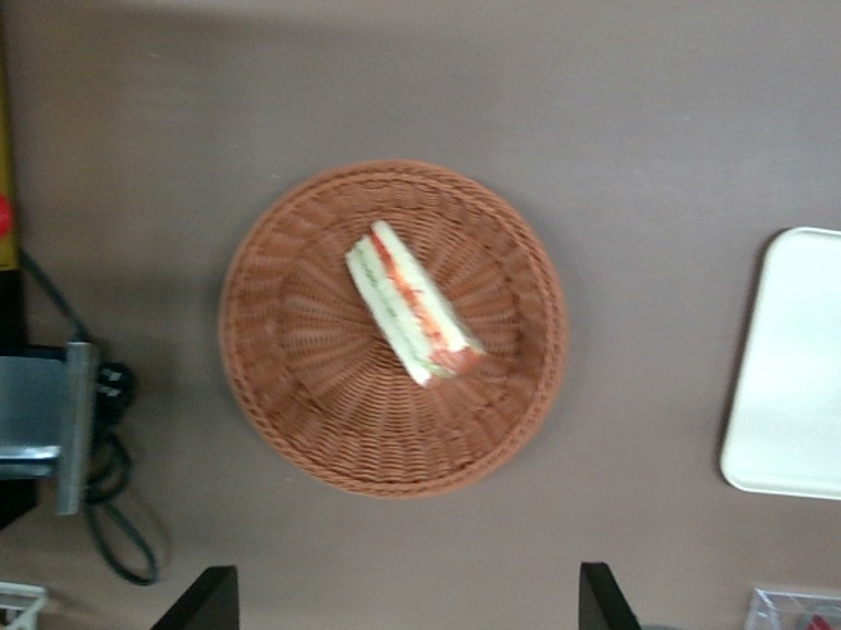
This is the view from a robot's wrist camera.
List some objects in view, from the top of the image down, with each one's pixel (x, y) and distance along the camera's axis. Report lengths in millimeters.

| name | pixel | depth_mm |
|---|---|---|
| wrapped sandwich | [422, 329] | 439 |
| round wicker basket | [306, 361] | 544 |

